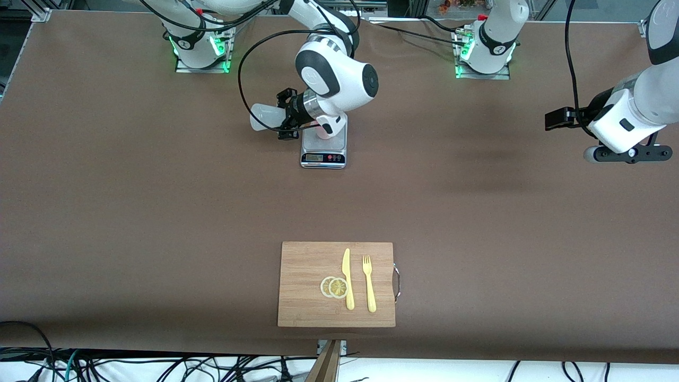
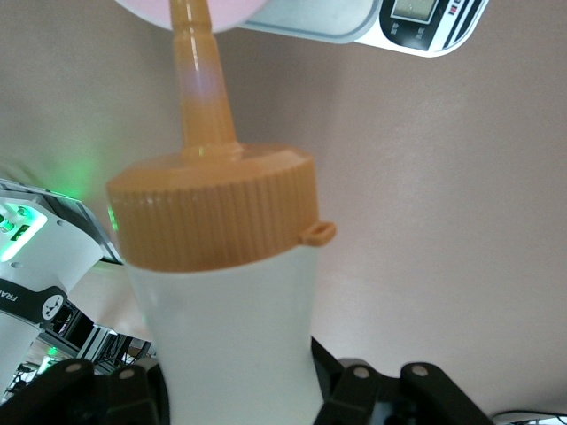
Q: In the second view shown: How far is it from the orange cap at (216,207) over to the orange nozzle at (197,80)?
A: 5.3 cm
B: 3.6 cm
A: A
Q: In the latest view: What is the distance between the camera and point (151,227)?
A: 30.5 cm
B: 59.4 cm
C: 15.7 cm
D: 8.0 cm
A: D
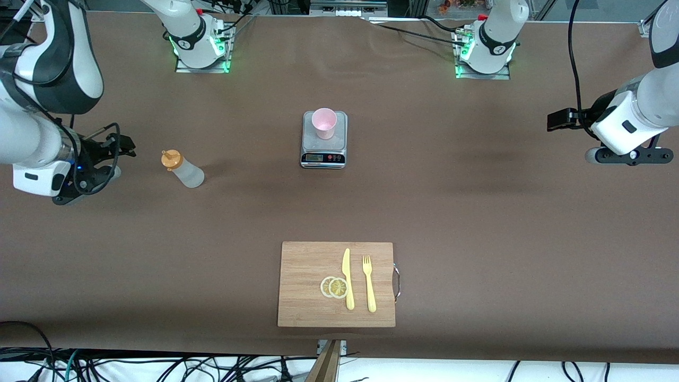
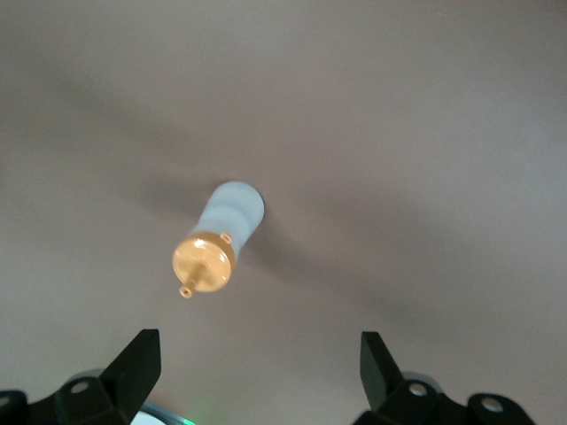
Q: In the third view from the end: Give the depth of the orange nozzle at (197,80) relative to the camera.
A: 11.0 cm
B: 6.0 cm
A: A
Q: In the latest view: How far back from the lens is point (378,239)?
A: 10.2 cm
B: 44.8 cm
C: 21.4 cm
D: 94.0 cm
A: B
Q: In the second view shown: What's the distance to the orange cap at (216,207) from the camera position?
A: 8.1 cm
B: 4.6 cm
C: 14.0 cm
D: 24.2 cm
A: A
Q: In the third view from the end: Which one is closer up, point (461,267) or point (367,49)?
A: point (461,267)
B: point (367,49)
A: B
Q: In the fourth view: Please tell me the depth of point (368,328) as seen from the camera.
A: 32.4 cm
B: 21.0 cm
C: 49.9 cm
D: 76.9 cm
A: C
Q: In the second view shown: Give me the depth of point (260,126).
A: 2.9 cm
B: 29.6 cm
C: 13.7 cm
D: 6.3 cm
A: B
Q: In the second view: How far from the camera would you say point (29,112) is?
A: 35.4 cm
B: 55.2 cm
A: A
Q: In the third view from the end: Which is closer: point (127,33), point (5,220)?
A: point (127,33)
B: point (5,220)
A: A
